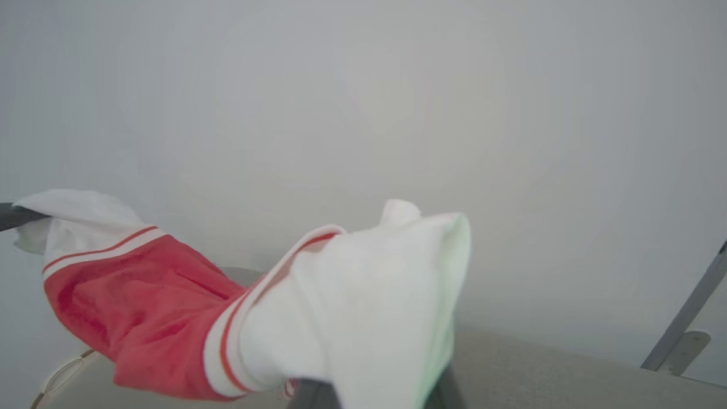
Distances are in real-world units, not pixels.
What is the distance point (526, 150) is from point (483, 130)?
0.222 feet

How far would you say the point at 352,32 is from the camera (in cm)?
44.5

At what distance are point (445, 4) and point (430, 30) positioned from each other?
0.035 metres

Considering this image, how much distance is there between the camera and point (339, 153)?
565 mm

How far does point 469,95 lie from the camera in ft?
1.394

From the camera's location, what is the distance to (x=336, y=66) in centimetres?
48.5

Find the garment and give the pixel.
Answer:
(140, 309)

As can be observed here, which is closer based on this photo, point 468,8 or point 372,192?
point 468,8

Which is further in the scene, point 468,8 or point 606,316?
point 606,316

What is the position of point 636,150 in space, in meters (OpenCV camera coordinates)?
(0.352, -0.069, 0.375)

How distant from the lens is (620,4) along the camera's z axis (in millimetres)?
306

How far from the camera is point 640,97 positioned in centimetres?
34.2

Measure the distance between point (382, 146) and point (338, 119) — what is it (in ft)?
0.299

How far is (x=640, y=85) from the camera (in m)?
0.336

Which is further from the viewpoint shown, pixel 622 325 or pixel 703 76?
pixel 622 325

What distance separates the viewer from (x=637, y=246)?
1.450ft

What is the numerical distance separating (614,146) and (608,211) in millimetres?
104

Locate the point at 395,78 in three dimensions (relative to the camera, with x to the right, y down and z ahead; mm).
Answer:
(48, -191, 456)
